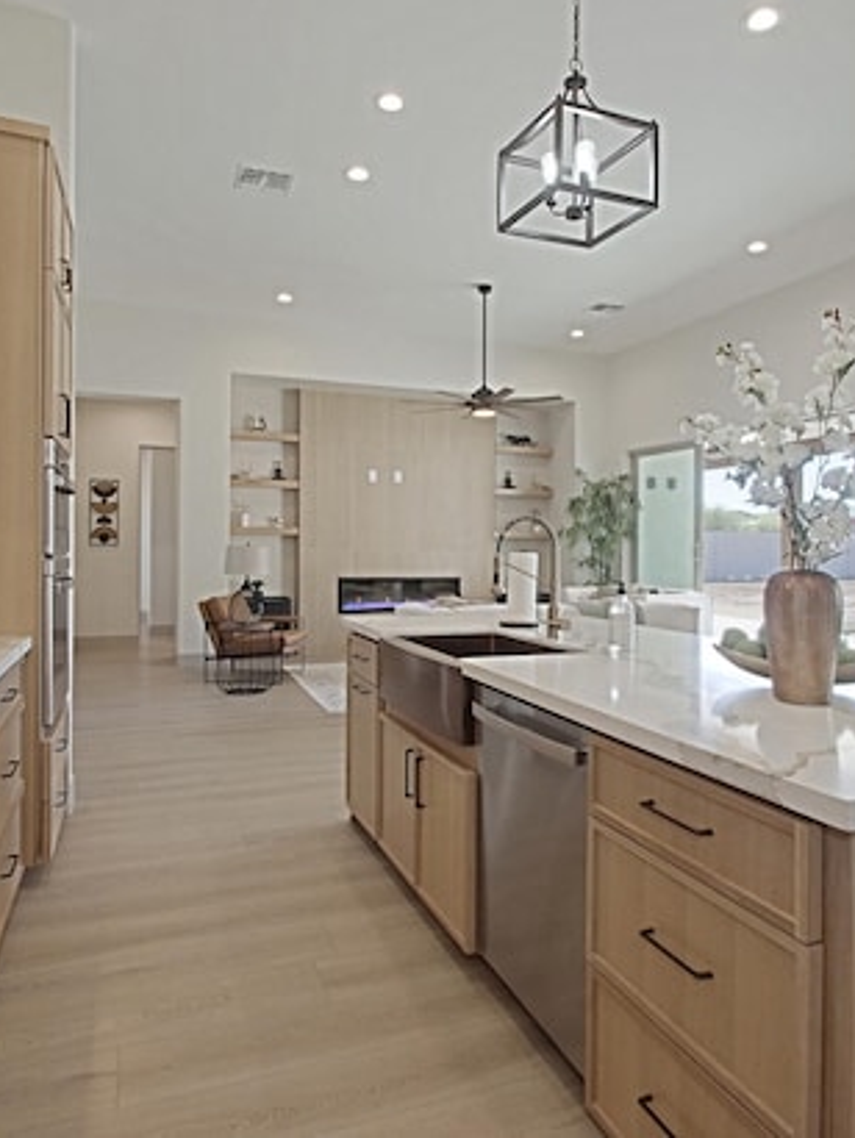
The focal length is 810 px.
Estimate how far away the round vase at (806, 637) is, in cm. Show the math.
Edges: (801, 568), (801, 705)
Actual size ~ 28.8 cm
Size in pixels = 705 - 568 = 137 px
Distance = focal length * actual size / size in pixels = 810 * 28.8 / 137 = 170.3 cm
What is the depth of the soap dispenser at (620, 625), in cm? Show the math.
Edges: (620, 586), (623, 653)
Actual size ~ 23.2 cm
Size in pixels = sqrt((623 - 620)**2 + (653 - 586)**2) = 67 px
Distance = focal length * actual size / size in pixels = 810 * 23.2 / 67 = 280.5 cm
